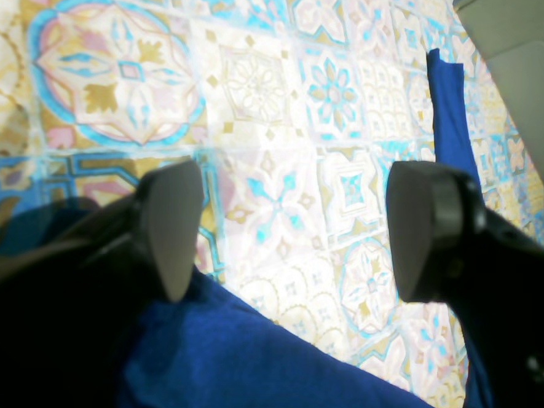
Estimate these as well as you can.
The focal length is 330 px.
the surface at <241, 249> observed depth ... 0.219 meters
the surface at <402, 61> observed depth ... 0.391 meters
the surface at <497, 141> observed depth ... 0.560 meters
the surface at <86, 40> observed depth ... 0.185 meters
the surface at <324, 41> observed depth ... 0.307 meters
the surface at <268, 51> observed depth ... 0.263 meters
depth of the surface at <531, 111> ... 0.598 meters
